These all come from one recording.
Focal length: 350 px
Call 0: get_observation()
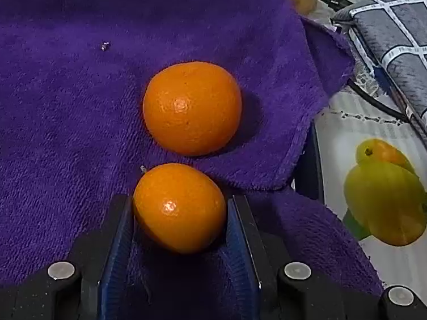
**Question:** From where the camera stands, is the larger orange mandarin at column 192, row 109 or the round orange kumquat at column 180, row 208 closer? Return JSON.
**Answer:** {"answer": "round orange kumquat"}

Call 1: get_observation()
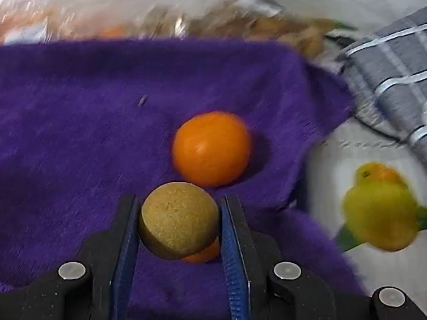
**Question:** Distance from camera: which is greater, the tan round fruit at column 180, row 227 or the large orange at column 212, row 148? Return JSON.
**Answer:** {"answer": "large orange"}

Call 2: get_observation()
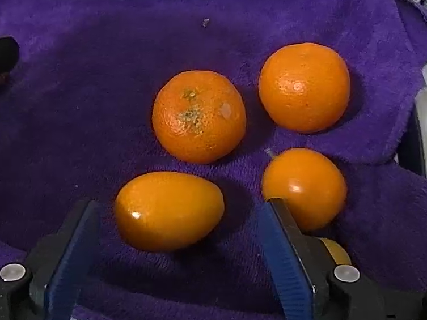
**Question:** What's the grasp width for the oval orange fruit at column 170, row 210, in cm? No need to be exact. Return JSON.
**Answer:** {"answer_cm": 4}

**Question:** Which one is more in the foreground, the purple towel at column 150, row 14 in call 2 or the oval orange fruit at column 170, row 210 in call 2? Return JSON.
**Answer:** {"answer": "oval orange fruit"}

